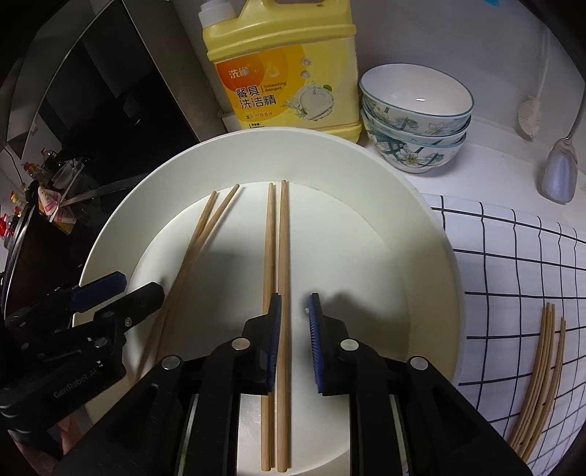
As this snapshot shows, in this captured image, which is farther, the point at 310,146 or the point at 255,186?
the point at 255,186

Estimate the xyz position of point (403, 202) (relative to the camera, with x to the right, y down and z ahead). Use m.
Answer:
(0.065, -0.028, 0.121)

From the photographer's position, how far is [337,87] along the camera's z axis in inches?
6.58

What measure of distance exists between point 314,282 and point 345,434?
0.11 metres

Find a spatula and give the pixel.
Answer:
(558, 172)

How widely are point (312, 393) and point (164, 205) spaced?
0.717 feet

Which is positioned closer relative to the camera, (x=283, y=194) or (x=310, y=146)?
(x=310, y=146)

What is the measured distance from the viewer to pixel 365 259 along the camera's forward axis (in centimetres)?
15.9

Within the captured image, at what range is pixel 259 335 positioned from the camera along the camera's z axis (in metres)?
0.09

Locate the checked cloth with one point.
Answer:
(512, 256)

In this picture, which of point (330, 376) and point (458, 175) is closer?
point (330, 376)

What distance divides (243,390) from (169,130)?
30.8 cm

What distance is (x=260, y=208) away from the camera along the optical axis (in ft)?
0.65

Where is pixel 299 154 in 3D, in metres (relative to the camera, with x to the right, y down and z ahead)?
(0.004, -0.078, 0.173)

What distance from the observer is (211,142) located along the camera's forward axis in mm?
179

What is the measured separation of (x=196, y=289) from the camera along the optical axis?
6.92 inches

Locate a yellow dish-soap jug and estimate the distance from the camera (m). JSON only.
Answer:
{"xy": [289, 73], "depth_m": 0.156}

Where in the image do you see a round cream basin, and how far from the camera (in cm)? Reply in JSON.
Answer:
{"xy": [439, 264], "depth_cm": 9.8}

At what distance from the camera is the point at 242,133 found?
173mm

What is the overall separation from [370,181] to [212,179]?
0.497 feet

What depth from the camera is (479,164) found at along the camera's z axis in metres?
0.21
